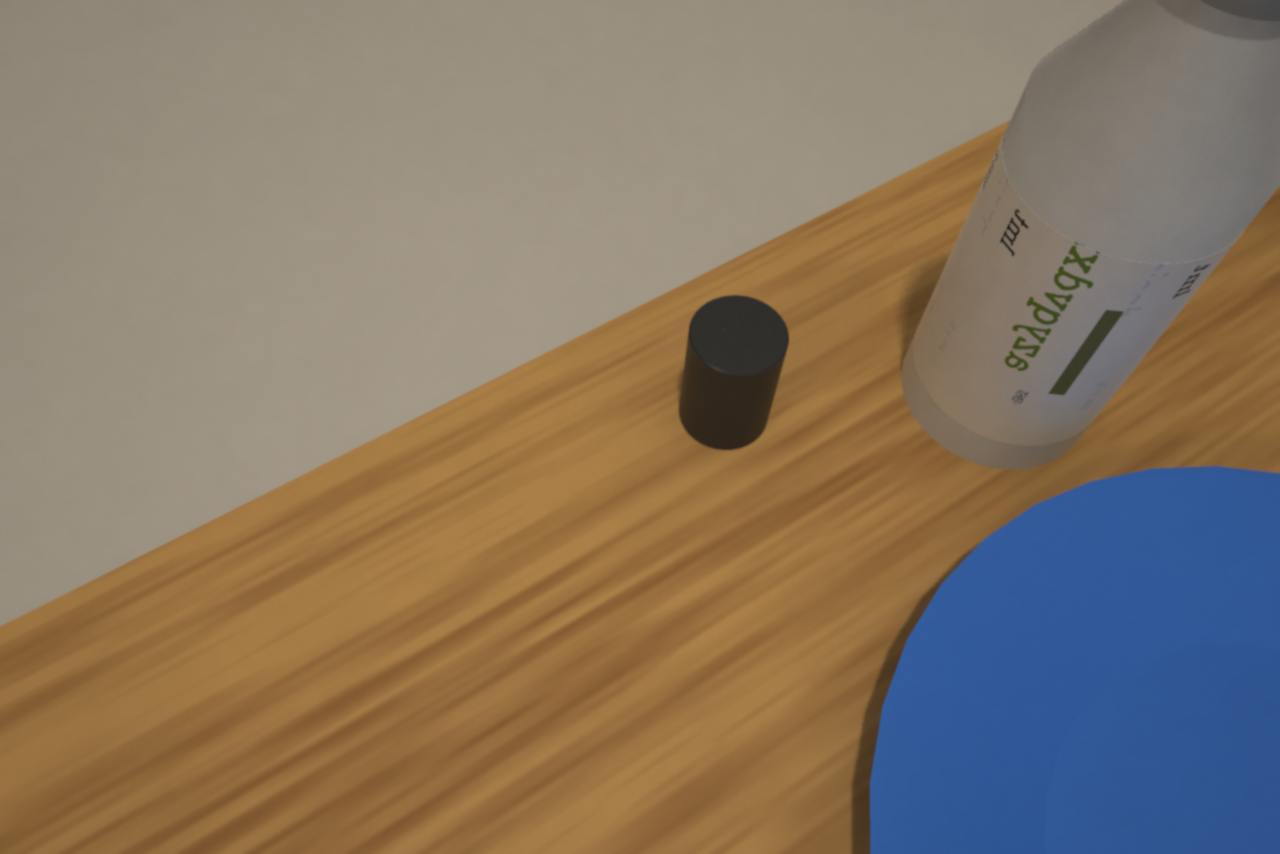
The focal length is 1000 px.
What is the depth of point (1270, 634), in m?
0.286
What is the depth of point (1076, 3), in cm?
44.7
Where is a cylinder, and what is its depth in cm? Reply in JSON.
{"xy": [731, 371], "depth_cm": 28.2}
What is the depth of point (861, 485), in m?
0.313
